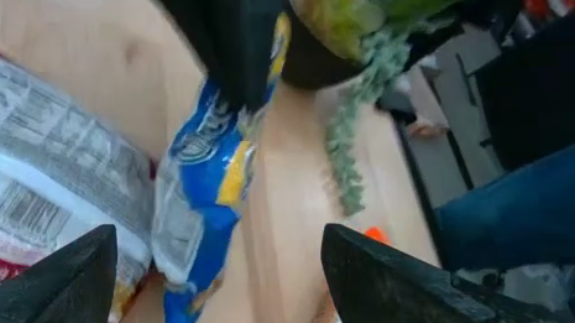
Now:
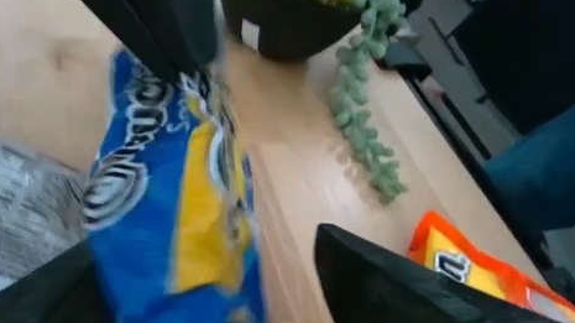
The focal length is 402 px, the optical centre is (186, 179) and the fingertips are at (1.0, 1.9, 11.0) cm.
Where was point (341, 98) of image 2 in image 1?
[334, 129]
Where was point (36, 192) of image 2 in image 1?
[115, 157]
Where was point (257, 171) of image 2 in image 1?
[258, 173]
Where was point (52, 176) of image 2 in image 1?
[124, 148]
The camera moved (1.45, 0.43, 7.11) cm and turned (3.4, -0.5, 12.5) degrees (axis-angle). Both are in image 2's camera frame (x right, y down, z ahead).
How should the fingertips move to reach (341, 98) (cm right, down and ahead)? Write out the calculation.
Same point in image 1: (334, 129)
Lens distortion: small
Without the rotation = (334, 129) rotated by (-3.4, 0.5, -12.5) degrees = (325, 122)
Disparity in y = 122 − 98 = 24 px
Pixels from centre = 122 − 179 = -57 px
Depth = (focal length × move down − pixels from centre × move ahead) ÷ disparity = (402 × 0.43 − (-57) × 7.11) ÷ 24 = (172.86 − (-405.27)) ÷ 24 = 578.13 ÷ 24 = 24.1 cm
Right of the camera = (x − centre x) × depth ÷ focal length = (341 − 186) × 24.1 ÷ 402 = 9.3 cm
Down from the camera = (y − centre y) × depth ÷ focal length = (98 − 179) × 24.1 ÷ 402 = -4.9 cm
Offset = (right, down, depth) − fingertips = (9.3, -4.9, 24.1) − (1.0, 1.9, 11.0) = (8.3, -6.8, 13.1) cm
If I closed now, would that point be between the fingertips? no
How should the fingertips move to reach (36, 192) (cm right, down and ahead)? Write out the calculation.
Same point in image 1: (115, 157)
Lens distortion: small
Without the rotation = (115, 157) rotated by (-3.4, 0.5, -12.5) degrees = (118, 196)
Disparity in x = 118 − 36 = 82 px
Pixels from centre = 118 − 186 = -68 px
Depth = (focal length × move right − pixels from centre × move ahead) ÷ disparity = (402 × 1.45 − (-68) × 7.11) ÷ 82 = (582.9 − (-483.48)) ÷ 82 = 1066.38 ÷ 82 = 13.0 cm
Right of the camera = (x − centre x) × depth ÷ focal length = (36 − 186) × 13.0 ÷ 402 = -4.9 cm
Down from the camera = (y − centre y) × depth ÷ focal length = (192 − 179) × 13.0 ÷ 402 = 0.4 cm
Offset = (right, down, depth) − fingertips = (-4.9, 0.4, 13.0) − (1.0, 1.9, 11.0) = (-5.9, -1.5, 2.0) cm
If I closed now, would that point be between the fingertips? no
